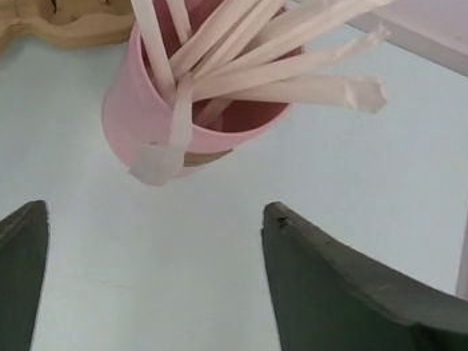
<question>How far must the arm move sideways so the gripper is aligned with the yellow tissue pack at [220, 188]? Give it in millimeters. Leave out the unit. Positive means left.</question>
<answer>Not in this picture</answer>
